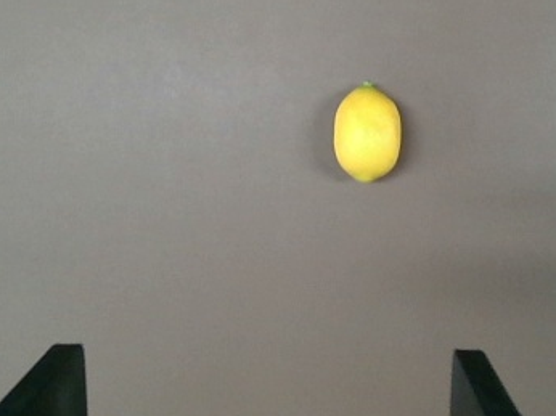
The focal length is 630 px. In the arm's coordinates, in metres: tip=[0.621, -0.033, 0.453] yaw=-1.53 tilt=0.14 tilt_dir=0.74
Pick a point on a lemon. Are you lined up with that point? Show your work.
Lemon: pixel (365, 134)
Going straight down, the gripper lands at: (342, 217)
Gap right in the image ≈ 0.024 m
Gap up in the image ≈ 0.080 m
Image right, in the arm's axes = (cos(yaw), sin(yaw)) = (cos(-1.53), sin(-1.53)) = (0.041, -0.999)
Image up, in the arm's axes = (-sin(yaw), cos(yaw)) = (0.999, 0.041)
Move = gap right × image right + gap up × image up = 0.024 × (0.041, -0.999) + 0.080 × (0.999, 0.041) = (0.081, -0.021) m
Goal = tip + move = (0.621, -0.033) + (0.081, -0.021) = (0.702, -0.054) m
Length of the move = √(0.081² + (-0.021)²) = 0.084 m
Lined up (within 0.02 m)? 0.084 ≥ 0.02, so no
